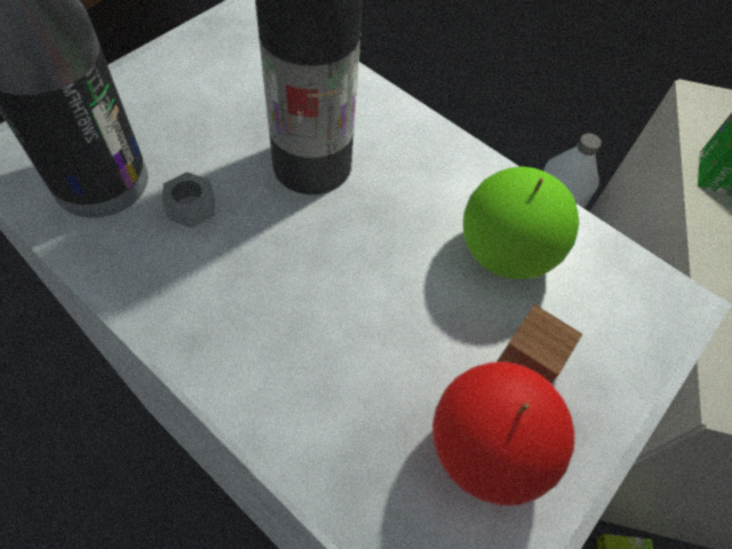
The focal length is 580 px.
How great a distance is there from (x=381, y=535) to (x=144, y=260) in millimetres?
229

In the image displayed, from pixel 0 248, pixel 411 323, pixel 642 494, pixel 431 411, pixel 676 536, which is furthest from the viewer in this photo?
pixel 0 248

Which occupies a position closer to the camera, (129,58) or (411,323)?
(411,323)

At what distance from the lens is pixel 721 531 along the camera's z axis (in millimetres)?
791

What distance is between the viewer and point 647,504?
0.77 meters

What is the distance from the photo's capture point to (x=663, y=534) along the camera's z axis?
87.3 cm

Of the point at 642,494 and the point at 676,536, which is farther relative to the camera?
the point at 676,536

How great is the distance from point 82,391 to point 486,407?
0.84 meters

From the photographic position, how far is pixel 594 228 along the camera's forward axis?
42.6 centimetres

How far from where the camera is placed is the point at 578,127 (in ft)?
4.34

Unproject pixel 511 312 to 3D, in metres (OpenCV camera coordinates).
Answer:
(0.097, 0.025, 0.385)

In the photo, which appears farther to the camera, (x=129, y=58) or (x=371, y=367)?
(x=129, y=58)

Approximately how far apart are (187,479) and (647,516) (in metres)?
0.67

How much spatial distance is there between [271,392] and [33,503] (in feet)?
2.33

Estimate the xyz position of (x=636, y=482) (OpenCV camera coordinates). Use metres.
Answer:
(0.326, 0.250, 0.698)

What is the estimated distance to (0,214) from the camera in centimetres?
39.8

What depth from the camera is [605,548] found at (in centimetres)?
84.1

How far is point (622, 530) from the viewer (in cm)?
88.1

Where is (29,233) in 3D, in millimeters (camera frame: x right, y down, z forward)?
(-228, -27, 392)

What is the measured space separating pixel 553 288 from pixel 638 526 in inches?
25.96

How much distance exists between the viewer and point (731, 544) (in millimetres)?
836

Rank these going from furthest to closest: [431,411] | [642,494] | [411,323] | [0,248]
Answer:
[0,248] → [642,494] → [411,323] → [431,411]

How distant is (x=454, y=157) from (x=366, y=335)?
0.557 feet
